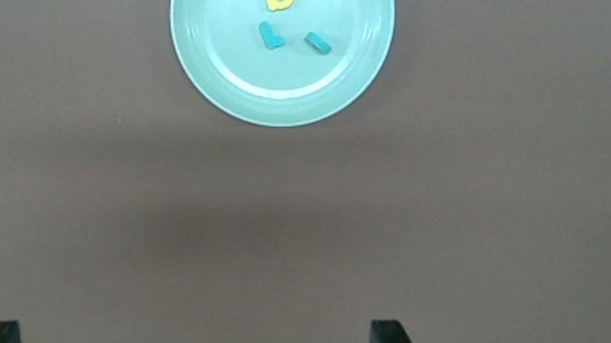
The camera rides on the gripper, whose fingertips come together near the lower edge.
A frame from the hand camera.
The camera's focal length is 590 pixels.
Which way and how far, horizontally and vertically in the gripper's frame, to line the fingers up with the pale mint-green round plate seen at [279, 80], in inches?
Right by 2.0 in, up by 2.2 in.
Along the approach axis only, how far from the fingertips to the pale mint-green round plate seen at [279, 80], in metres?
About 0.392 m.
